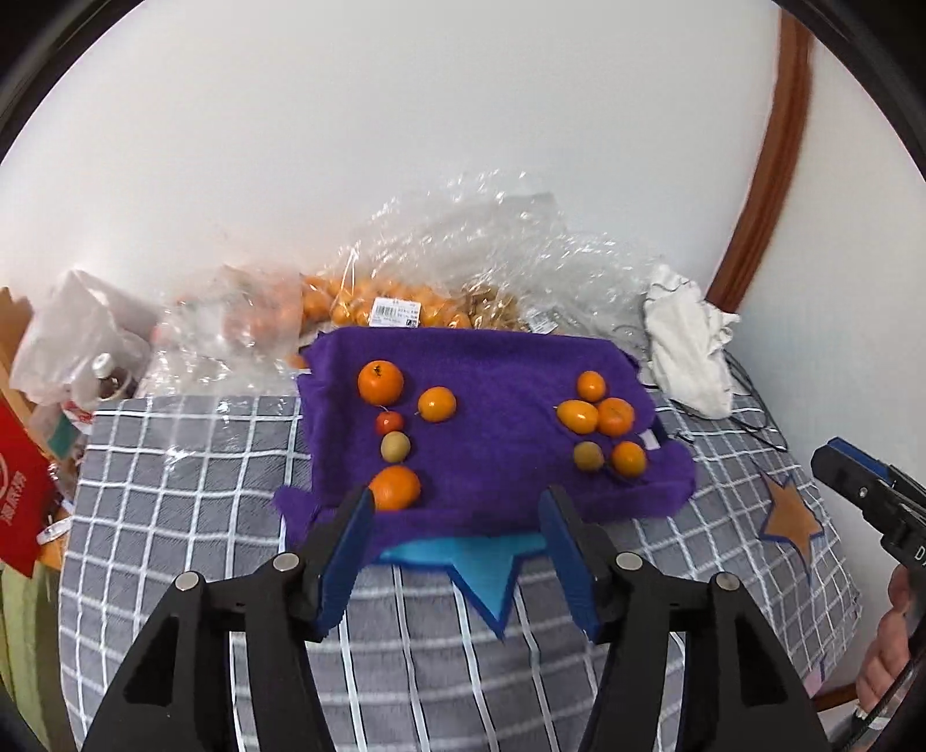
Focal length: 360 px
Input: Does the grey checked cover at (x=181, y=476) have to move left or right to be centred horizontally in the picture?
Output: Right
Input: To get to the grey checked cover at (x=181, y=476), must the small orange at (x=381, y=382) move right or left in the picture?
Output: Left
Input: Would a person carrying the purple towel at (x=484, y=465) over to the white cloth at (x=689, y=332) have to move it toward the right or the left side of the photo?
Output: Right
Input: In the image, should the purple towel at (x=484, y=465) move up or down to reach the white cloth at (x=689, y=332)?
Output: Up
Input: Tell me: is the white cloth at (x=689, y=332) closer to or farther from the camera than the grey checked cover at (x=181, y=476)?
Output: Farther
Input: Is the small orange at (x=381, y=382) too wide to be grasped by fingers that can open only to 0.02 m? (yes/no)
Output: Yes
